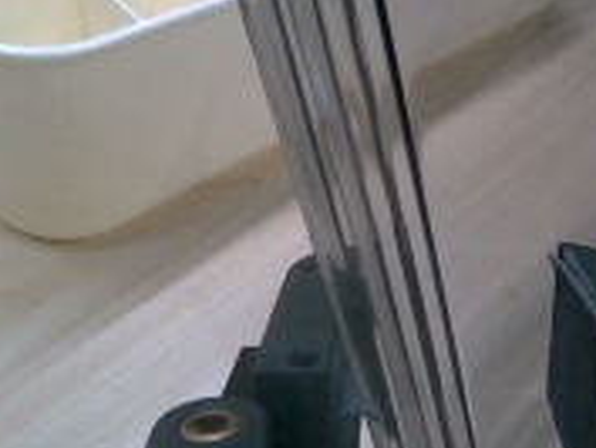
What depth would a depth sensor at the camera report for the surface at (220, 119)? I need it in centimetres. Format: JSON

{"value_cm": 22.7}

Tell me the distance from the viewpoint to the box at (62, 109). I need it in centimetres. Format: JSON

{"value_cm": 18.1}

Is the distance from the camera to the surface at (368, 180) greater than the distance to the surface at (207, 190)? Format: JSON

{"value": false}

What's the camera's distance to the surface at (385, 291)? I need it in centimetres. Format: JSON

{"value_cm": 7.3}

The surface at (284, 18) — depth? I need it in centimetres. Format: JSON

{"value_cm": 6.6}

